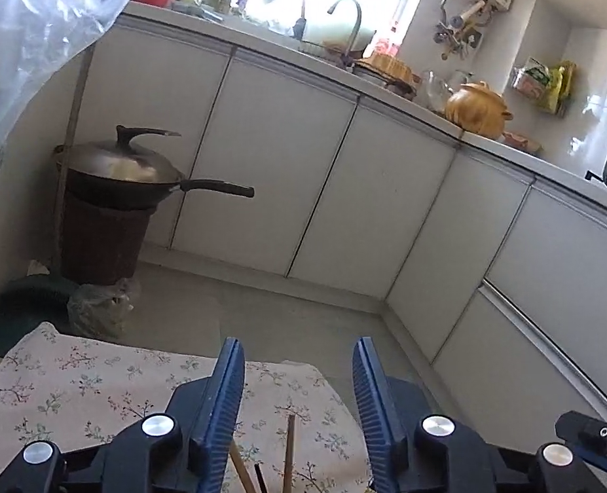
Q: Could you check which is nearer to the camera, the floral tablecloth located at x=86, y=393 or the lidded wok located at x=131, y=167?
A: the floral tablecloth
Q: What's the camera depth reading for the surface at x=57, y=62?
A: 20.0 cm
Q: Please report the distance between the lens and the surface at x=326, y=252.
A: 138.2 cm
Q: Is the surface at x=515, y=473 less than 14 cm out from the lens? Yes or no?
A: yes
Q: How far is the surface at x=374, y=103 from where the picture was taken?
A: 118.7 cm
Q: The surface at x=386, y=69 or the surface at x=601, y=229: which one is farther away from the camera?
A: the surface at x=386, y=69
